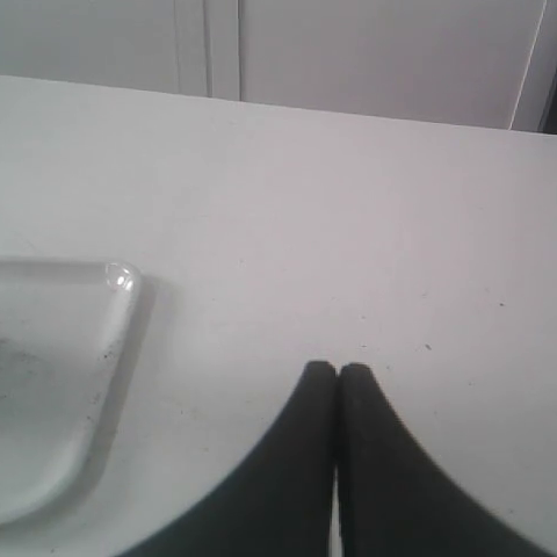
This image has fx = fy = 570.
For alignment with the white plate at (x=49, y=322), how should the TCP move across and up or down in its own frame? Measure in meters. Left by 0.179 meters; down by 0.096 meters
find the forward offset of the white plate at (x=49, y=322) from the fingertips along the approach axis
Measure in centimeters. 22.7 centimeters
